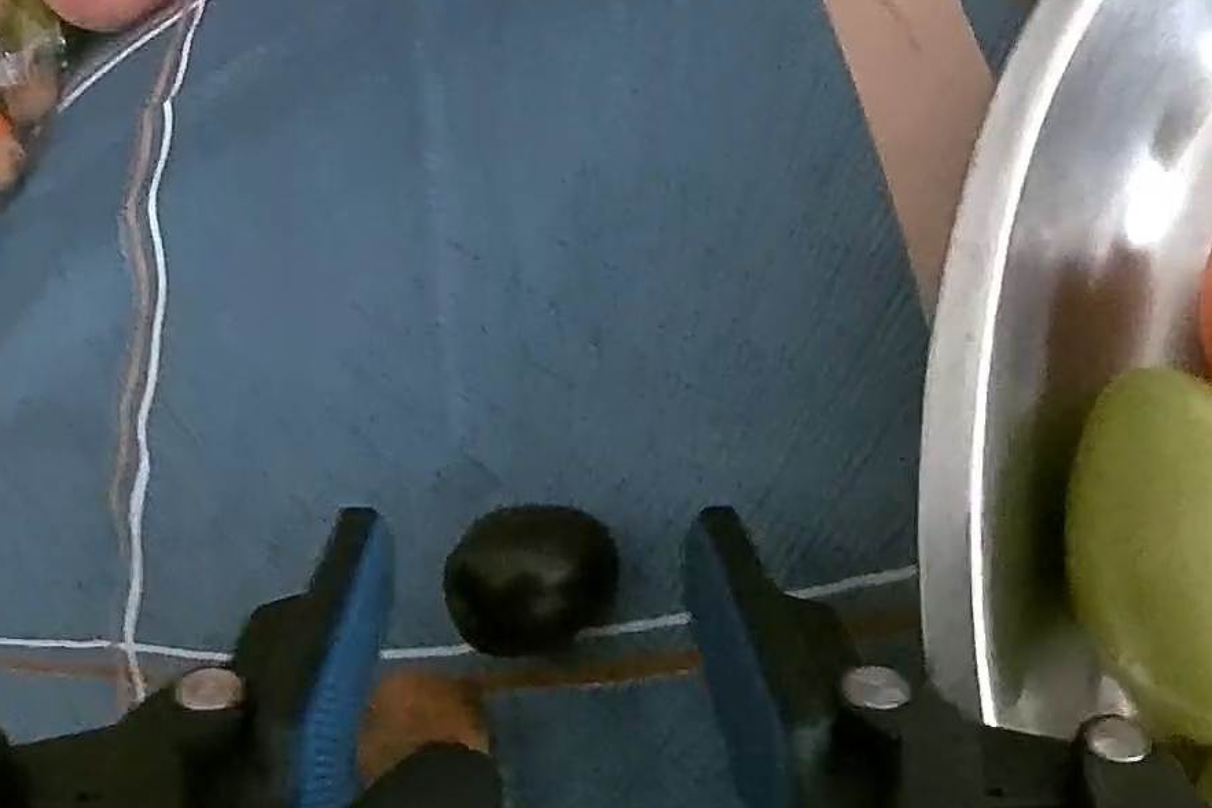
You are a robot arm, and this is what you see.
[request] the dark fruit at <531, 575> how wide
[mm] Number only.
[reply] 28
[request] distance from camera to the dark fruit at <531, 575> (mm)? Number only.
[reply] 126
